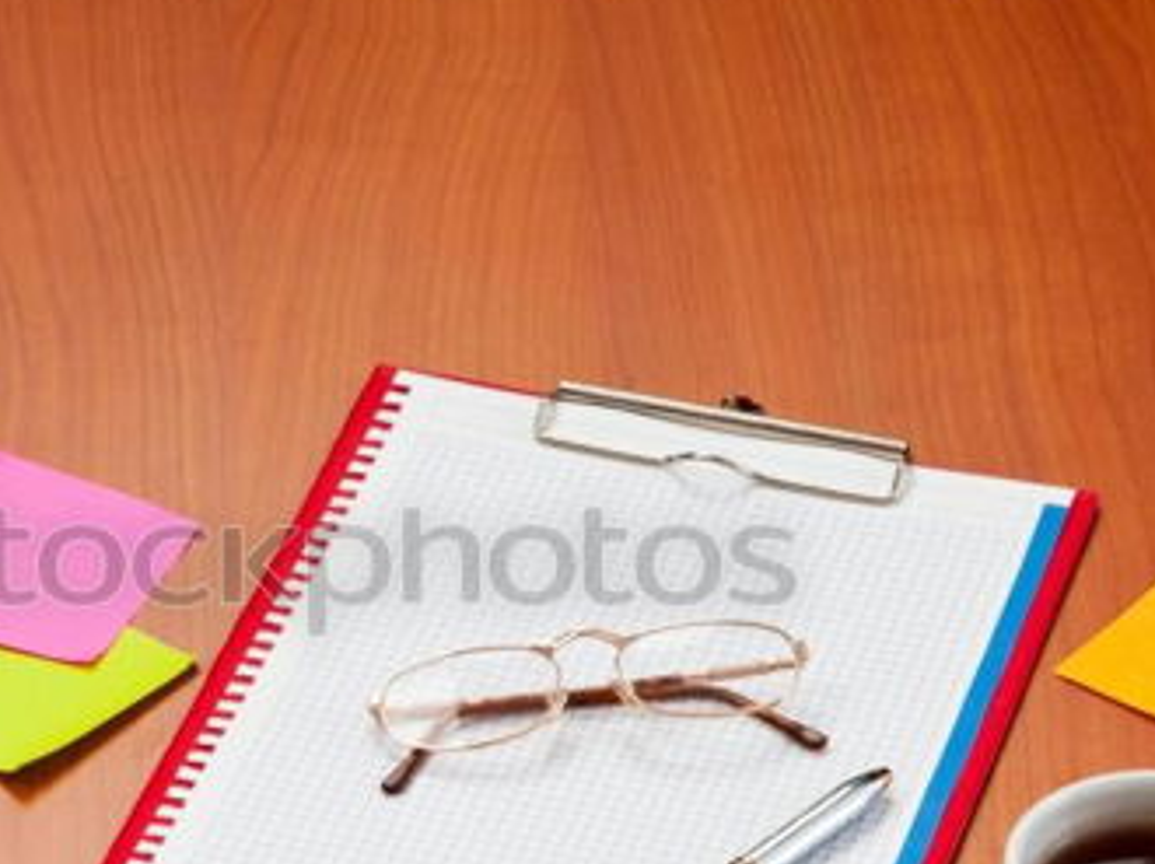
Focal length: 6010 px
(1) the camera and the eyeglasses less than 2.2 m apart?
Solution: yep
(2) Depth to the metal clipboard clip, please. Round it.
Solution: In this image, the depth of the metal clipboard clip is roughly 1.8 m.
(3) what's the real distance the metal clipboard clip located at (x=726, y=442) to pixel (x=61, y=459)
Round it.
Solution: The distance of the metal clipboard clip located at (x=726, y=442) from pixel (x=61, y=459) is about 0.2 m.
